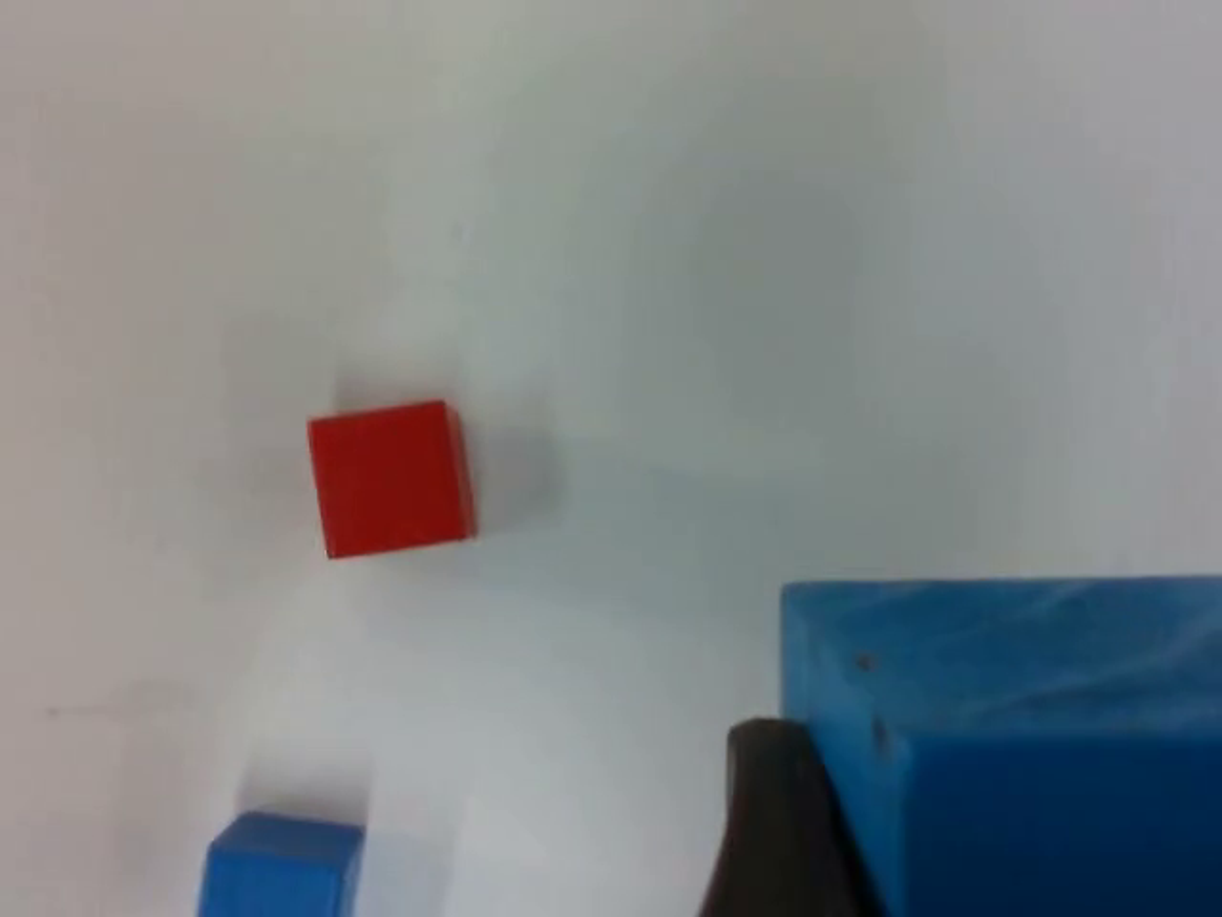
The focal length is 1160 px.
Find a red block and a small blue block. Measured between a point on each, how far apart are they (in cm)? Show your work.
Red block: at (392, 478), depth ≈ 23.8 cm
Small blue block: at (283, 864), depth ≈ 23.6 cm
Gap in the image plane ≈ 8.0 cm
Depth gap = 23.8 - 23.6 = 0.2 cm
Straight-line distance = √(gap in the image plane² + depth gap²) = √(8.0² + 0.2²) = 8.0 cm
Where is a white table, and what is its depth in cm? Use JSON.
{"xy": [764, 230], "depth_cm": 27.2}
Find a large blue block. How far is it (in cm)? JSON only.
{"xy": [1030, 725], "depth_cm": 8.5}
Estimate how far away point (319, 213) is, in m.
0.27
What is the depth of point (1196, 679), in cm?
9.5
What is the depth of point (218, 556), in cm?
26.5
